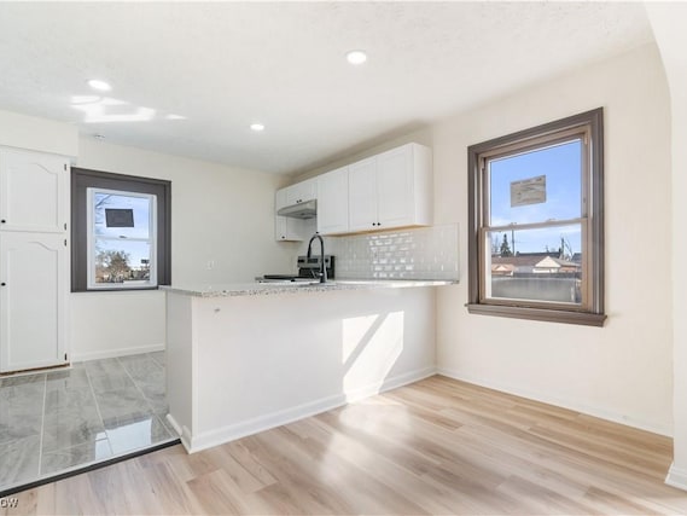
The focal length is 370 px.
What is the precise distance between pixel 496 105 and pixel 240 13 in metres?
2.24

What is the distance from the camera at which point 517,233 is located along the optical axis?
3104mm

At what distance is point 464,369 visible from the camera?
343 cm

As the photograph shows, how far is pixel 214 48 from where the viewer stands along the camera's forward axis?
2352 mm

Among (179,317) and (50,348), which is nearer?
(179,317)

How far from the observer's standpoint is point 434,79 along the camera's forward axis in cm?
278

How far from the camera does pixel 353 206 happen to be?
4178 mm

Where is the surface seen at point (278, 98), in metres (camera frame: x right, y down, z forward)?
(-0.55, -1.35, 3.08)

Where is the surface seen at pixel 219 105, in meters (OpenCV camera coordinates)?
(-1.10, -1.35, 3.22)

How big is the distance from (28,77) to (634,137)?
4.36 metres

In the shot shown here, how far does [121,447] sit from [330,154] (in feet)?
12.1

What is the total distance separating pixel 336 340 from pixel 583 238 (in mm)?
1959

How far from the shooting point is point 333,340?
2.76m

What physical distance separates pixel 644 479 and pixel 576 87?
2518 mm

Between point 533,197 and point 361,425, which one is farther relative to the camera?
point 533,197

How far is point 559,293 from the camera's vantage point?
2.85 m

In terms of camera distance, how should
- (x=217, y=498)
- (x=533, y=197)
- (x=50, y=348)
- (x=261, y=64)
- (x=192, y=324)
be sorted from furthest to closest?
1. (x=50, y=348)
2. (x=533, y=197)
3. (x=261, y=64)
4. (x=192, y=324)
5. (x=217, y=498)

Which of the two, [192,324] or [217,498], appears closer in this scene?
[217,498]

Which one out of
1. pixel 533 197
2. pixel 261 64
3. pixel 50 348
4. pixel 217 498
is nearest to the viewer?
pixel 217 498

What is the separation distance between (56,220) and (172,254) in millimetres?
1241

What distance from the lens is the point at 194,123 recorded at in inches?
142

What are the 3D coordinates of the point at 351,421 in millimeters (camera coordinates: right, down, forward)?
(56, 1111, 2494)

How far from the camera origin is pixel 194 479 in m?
1.81
